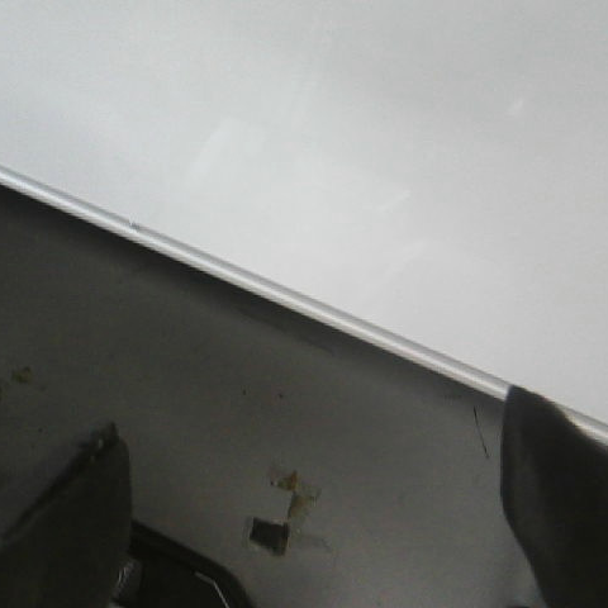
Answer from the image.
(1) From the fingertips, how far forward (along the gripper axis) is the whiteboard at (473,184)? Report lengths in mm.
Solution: about 300 mm
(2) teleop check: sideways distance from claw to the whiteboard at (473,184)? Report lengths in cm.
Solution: 10.0 cm right
